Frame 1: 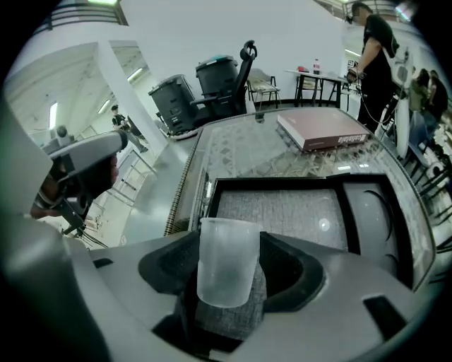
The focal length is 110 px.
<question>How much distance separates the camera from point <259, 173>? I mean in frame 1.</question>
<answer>Roughly 20.5 centimetres from the viewpoint.</answer>
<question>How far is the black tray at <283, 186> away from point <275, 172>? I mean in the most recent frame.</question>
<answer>Roughly 5.4 centimetres.</answer>
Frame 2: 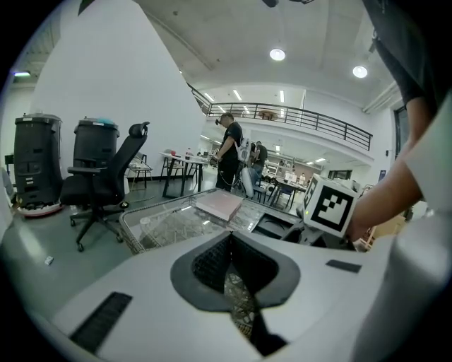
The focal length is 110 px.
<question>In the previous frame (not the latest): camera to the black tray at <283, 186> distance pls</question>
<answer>It's 15.0 centimetres away.</answer>
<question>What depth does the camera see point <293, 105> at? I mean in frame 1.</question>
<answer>171.1 centimetres, roughly.</answer>
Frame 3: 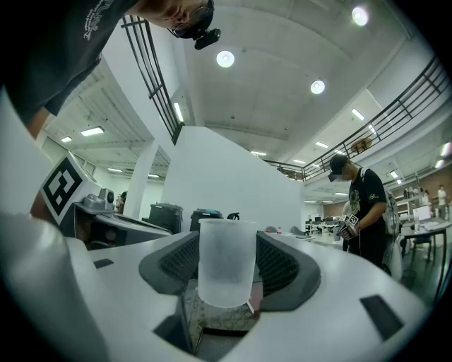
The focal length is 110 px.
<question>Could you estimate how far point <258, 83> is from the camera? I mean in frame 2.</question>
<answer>Roughly 396.5 centimetres.</answer>
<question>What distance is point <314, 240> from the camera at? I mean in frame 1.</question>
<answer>10.3 centimetres from the camera.</answer>
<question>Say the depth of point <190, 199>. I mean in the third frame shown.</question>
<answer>Roughly 248.8 centimetres.</answer>
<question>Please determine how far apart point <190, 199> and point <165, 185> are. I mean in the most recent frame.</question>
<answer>It comes to 80.3 centimetres.</answer>
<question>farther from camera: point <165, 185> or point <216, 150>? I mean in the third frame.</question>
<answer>Point <216, 150> is the farther one.</answer>
